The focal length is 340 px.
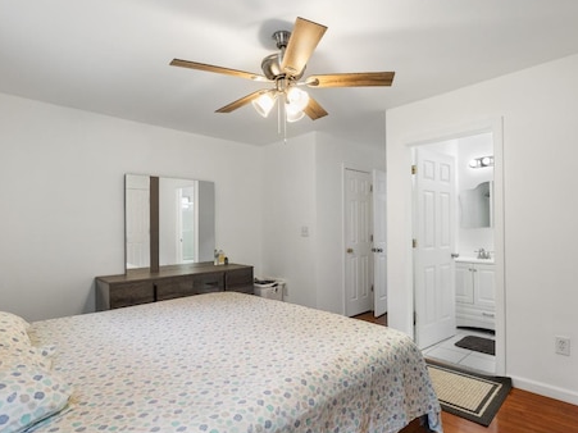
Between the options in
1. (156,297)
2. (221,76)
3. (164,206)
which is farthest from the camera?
(164,206)

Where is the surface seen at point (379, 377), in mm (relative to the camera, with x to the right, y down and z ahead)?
(404, 713, 1448)

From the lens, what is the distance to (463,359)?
2.98 meters

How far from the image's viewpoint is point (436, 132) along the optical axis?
290 centimetres

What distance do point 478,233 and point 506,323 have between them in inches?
75.1

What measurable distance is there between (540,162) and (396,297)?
1.60 m

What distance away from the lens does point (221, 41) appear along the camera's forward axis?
2.04 metres

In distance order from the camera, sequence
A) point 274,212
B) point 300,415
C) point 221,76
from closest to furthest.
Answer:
point 300,415 < point 221,76 < point 274,212

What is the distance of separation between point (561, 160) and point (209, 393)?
2633 mm

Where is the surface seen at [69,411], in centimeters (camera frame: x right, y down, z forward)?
(-67, 60, 103)

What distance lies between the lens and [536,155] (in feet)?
7.84

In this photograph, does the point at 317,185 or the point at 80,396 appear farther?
the point at 317,185

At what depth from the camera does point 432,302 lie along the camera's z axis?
10.9ft

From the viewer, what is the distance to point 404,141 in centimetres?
312

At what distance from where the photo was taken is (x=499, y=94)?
256 cm

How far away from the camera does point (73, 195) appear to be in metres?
3.15

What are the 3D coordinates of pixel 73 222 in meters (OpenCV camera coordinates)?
(-1.98, 0.06, 3.15)

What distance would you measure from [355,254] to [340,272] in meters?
0.41

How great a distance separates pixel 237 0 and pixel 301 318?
1.72 metres

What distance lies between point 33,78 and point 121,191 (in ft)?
3.91

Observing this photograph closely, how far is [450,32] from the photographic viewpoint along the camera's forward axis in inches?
77.1

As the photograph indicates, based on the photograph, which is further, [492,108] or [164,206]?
[164,206]

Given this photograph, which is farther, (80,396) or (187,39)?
(187,39)
